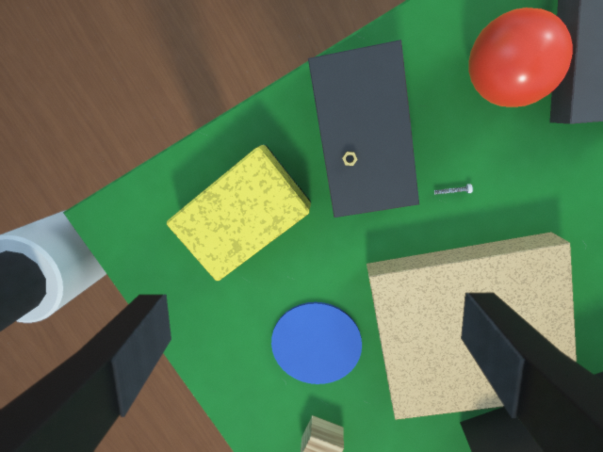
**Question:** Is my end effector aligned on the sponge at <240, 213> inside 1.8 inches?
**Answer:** No.

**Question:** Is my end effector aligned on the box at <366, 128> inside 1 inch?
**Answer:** No.

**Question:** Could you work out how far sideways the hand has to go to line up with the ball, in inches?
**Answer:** 5 inches to the right or so.

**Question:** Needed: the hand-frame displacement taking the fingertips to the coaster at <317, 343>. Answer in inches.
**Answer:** Looks like 0 inches to the right, 7 inches down and 10 inches forward.

